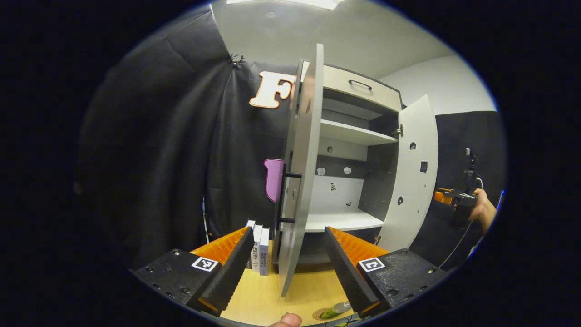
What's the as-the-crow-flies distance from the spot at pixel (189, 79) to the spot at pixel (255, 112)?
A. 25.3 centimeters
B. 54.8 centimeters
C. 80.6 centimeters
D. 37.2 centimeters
D

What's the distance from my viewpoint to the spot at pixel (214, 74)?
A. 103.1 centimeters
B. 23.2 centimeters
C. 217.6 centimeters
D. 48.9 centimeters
D

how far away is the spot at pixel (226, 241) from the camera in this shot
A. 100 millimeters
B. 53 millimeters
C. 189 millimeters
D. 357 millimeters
A

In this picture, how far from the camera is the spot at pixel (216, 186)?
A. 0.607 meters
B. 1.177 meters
A

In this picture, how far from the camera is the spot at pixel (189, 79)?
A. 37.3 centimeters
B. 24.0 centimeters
A

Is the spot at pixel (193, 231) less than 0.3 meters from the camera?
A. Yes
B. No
B

